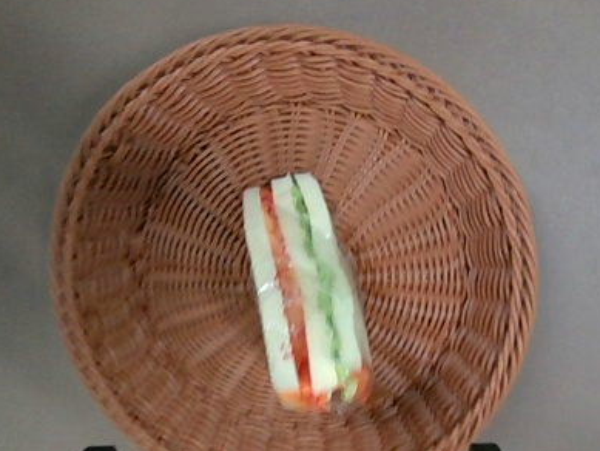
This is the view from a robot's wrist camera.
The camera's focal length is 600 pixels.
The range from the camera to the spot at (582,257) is 37.2 centimeters.
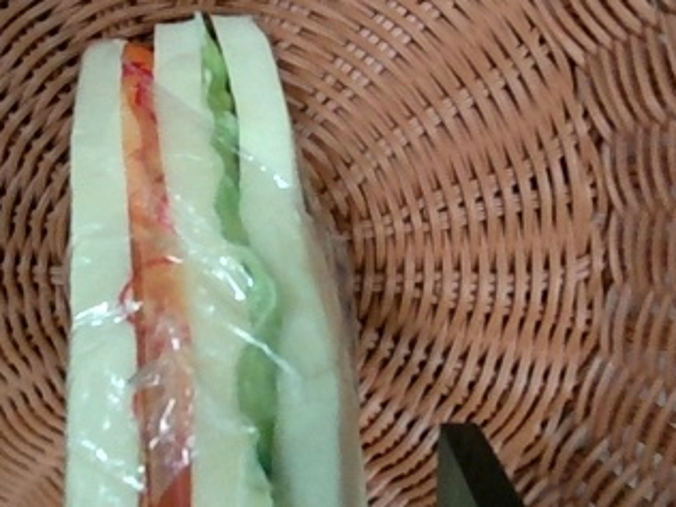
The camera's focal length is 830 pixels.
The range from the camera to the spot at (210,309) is 15.4 centimeters.
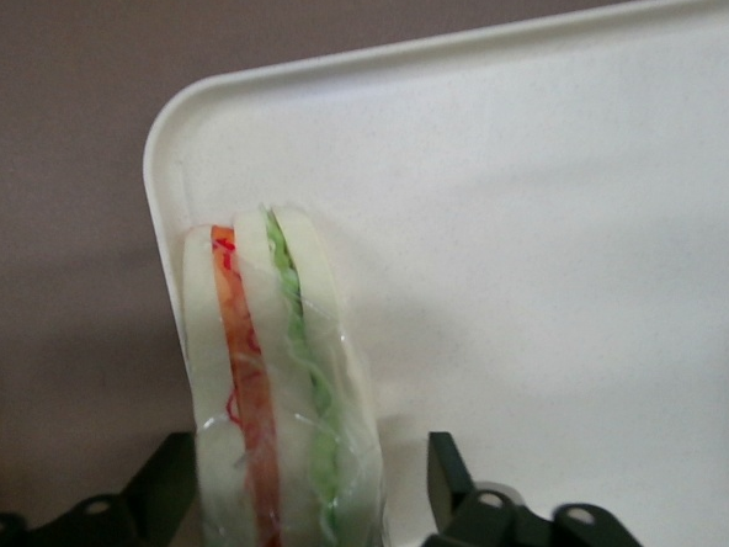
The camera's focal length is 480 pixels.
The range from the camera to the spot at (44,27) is 18.4 centimeters.
